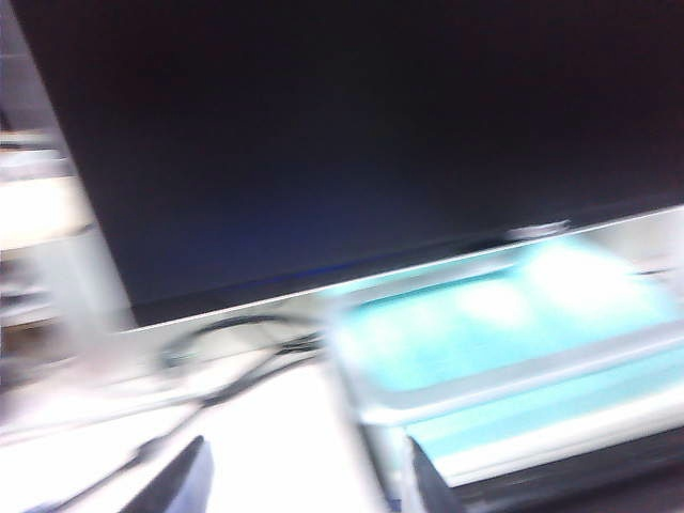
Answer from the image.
In this picture, how far from the camera is the spot at pixel [424, 113] (centimetres)? No need to be exact.
26 centimetres.
How far away does the spot at pixel [92, 95] sit from the point where this was shot (centimetres)? No need to be exact.
21 centimetres.
So how far away from us is the spot at pixel [313, 47] in this picture (centimetres)? No need to be exact.
23 centimetres.
Next: the spot at pixel [244, 391] or the spot at pixel [342, 242], which is closer to the camera?
The spot at pixel [342, 242].
Does the spot at pixel [522, 301] fall at a range of less than 80 centimetres from the camera? Return a boolean.
True
camera to the spot at pixel [354, 157] distance pls
I need it in centimetres. No need to be exact.
26 centimetres.
